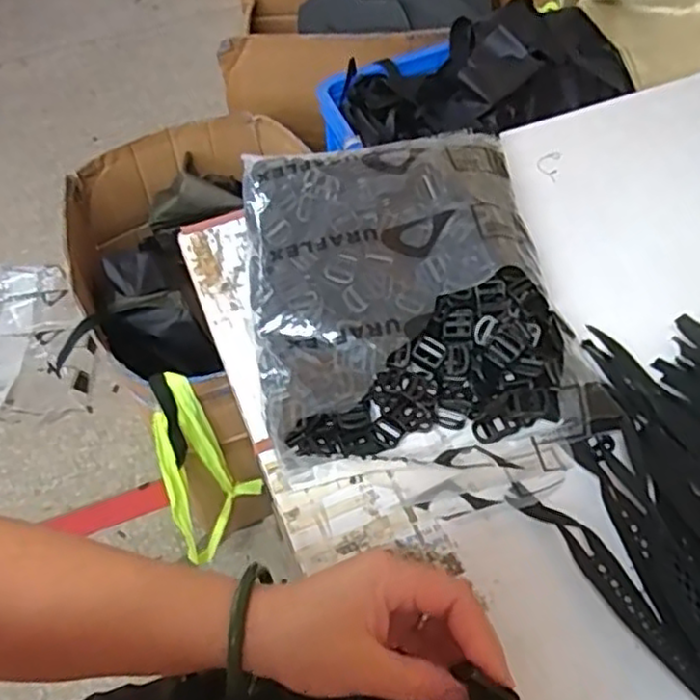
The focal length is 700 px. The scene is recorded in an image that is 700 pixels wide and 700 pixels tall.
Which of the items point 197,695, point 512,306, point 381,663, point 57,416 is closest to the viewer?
point 381,663

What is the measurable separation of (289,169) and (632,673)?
49.5cm

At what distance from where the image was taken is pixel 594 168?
74.2 centimetres

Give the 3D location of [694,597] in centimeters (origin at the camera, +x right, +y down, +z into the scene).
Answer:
(23.1, 16.6, 46.7)

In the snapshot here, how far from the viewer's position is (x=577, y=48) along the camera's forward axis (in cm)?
114.6

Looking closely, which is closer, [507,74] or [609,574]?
[609,574]

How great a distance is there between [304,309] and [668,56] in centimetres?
85.1

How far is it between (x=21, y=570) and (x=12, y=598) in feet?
0.045

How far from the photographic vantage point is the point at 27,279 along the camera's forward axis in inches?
58.89

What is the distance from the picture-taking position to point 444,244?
615 mm

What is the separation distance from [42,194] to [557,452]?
156.8 centimetres

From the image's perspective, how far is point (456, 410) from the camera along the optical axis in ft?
1.864

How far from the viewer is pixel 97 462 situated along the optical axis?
4.488 ft

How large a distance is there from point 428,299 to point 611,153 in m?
0.314

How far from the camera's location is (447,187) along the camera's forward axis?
63.8 centimetres

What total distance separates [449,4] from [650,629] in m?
1.316

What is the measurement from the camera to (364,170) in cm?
65.8

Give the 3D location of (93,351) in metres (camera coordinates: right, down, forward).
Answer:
(-0.532, 0.003, 1.443)

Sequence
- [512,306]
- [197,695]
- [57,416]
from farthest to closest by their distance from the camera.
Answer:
[57,416]
[512,306]
[197,695]

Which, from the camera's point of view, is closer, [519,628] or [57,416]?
[519,628]

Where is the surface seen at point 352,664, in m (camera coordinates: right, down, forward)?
(0.001, 0.152, 0.337)

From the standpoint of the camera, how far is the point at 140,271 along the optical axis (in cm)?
107.7

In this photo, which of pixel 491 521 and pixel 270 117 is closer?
pixel 491 521
